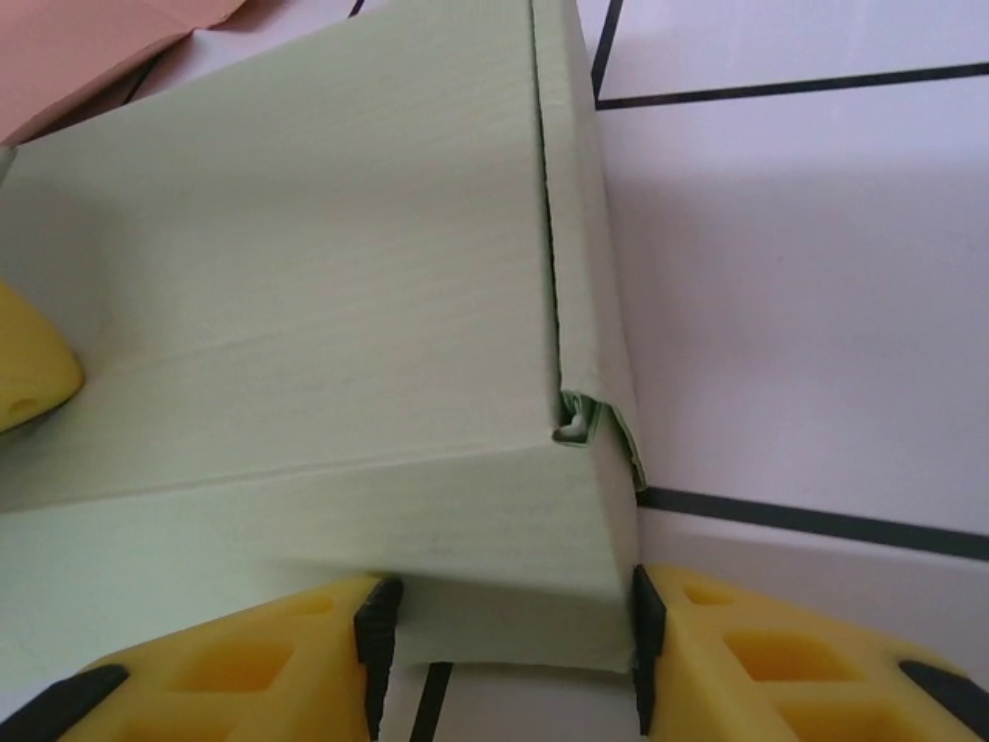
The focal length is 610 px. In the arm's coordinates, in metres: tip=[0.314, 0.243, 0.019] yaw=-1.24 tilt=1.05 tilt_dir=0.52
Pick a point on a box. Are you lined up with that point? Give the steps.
Box: pixel (309, 309)
Going straight down, the gripper lands at: (507, 602)
Gap right in the picture ≈ -0.025 m
Gap up in the picture ≈ 0.042 m
Picture right, in the arm's axes = (cos(yaw), sin(yaw)) = (cos(-1.24), sin(-1.24)) = (0.325, -0.946)
Picture up, in the arm's axes = (-sin(yaw), cos(yaw)) = (0.946, 0.325)
Move = gap right × picture right + gap up × picture up = -0.025 × (0.325, -0.946) + 0.042 × (0.946, 0.325) = (0.032, 0.037) m
Goal = tip + move = (0.314, 0.243) + (0.032, 0.037) = (0.346, 0.280) m
Length of the move = √(0.032² + 0.037²) = 0.049 m
Lined up (within 0.02 m)? 0.049 ≥ 0.02, so no
